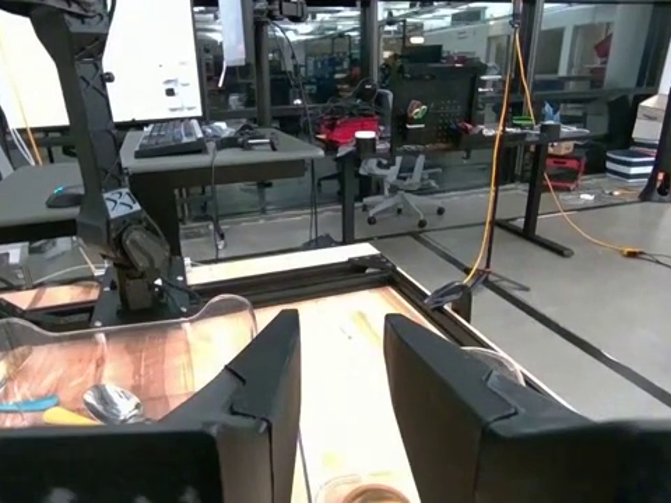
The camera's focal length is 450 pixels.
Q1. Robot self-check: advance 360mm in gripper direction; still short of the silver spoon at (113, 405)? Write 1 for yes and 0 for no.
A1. 0

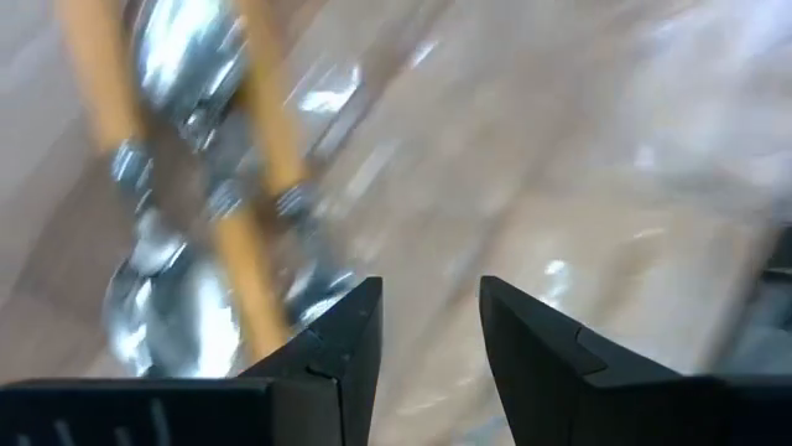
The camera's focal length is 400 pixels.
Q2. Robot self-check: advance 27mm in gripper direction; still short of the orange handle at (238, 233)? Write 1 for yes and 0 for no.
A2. 1

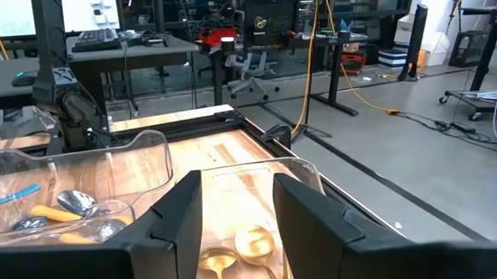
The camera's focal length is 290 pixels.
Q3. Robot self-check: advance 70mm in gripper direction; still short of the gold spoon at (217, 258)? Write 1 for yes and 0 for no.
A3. 1

